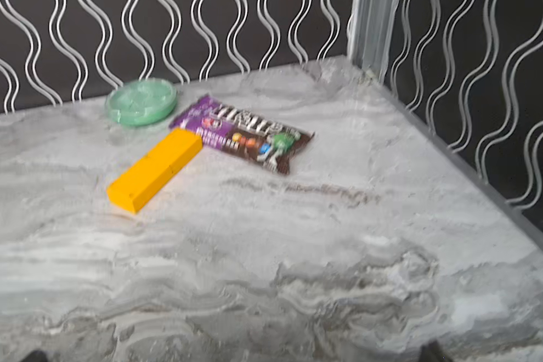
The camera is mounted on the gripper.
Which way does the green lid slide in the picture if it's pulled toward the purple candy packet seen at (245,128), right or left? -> right
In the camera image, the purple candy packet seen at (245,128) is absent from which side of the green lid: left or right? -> left
